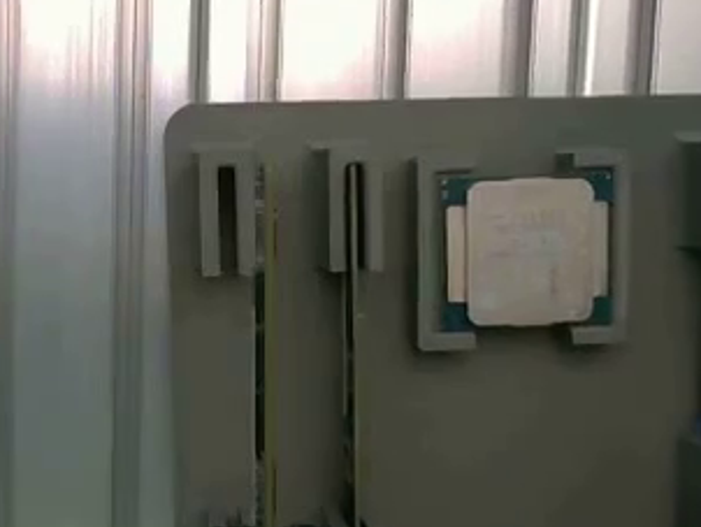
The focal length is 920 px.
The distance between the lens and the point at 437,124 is 0.286 m.
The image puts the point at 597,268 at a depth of 0.285 m.
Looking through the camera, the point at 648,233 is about 0.300 m away.
